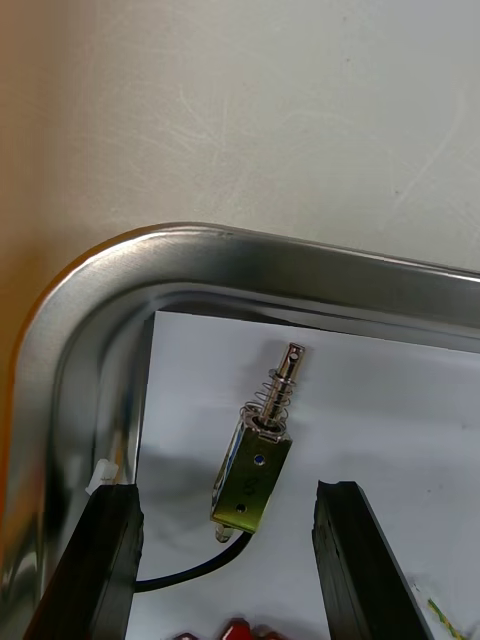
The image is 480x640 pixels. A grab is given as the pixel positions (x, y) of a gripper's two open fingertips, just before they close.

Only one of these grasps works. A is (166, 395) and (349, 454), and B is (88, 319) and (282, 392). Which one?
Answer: A

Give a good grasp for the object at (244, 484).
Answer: [[200, 410], [315, 447]]

